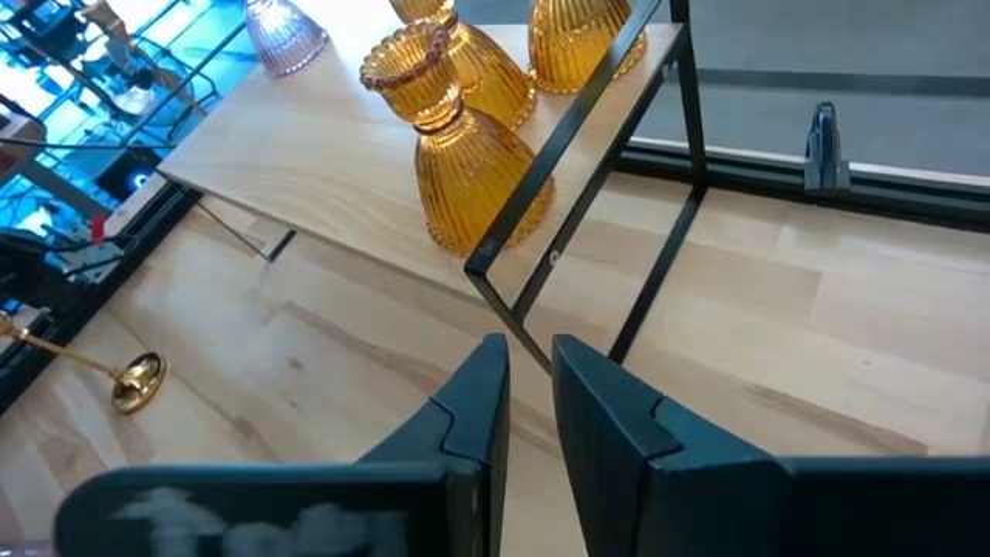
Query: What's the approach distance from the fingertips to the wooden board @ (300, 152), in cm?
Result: about 27.7 centimeters
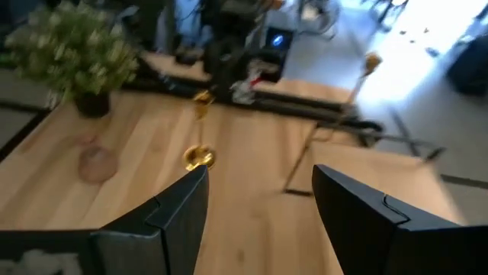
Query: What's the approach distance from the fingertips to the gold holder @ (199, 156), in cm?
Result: about 36.2 centimeters
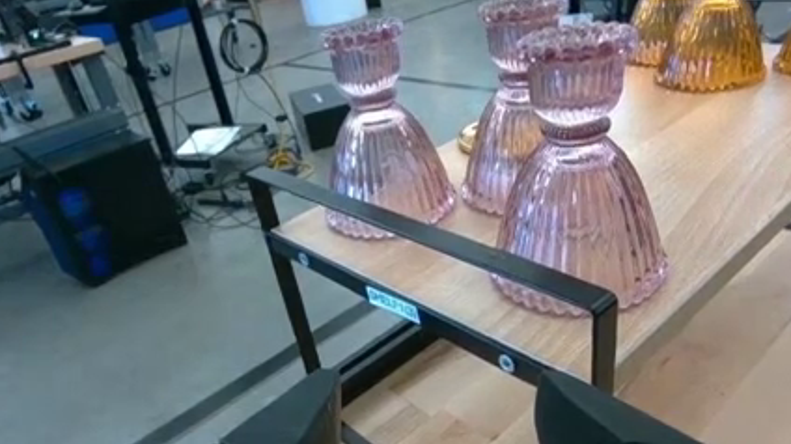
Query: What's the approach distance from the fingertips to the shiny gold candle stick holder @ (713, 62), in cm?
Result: about 31.8 centimeters
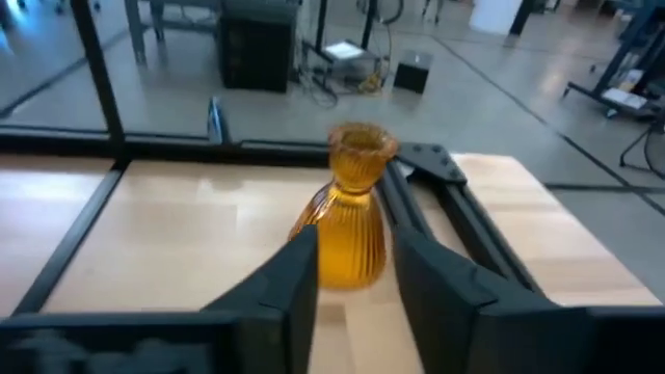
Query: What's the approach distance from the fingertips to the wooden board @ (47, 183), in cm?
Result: about 13.5 centimeters
